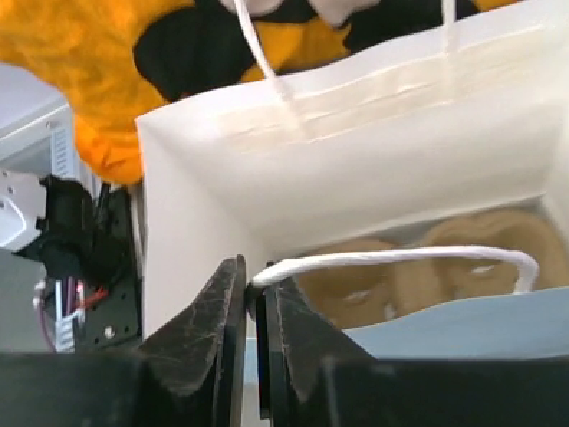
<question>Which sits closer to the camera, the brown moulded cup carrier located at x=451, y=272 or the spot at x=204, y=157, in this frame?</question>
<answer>The spot at x=204, y=157 is in front.</answer>
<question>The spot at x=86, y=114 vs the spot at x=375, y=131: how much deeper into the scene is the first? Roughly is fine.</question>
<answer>About 38 cm further away.</answer>
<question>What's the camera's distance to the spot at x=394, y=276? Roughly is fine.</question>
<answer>The spot at x=394, y=276 sits about 44 cm away.</answer>
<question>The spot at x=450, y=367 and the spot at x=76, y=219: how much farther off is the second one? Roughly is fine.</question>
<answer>53 cm behind.</answer>
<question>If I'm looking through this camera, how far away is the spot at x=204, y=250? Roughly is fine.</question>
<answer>It's roughly 28 cm from the lens.</answer>
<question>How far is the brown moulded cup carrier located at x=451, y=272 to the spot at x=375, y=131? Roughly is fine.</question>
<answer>Just about 18 cm.</answer>
